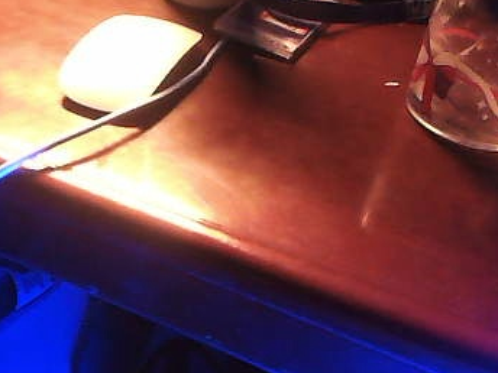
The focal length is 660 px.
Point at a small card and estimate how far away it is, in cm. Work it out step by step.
Location: (280, 38)
Opposite edges: (223, 16), (308, 43)
Size in pixels = √((308 − 223)² + (43 − 16)²) = 89 px
Physical size ≈ 6.2 cm
Distance = focal length × physical size / size in pixels = 660 × 6.2 / 89 = 46.0 cm
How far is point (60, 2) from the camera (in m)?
0.467
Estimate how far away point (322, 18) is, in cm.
46.2
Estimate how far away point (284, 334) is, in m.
0.287
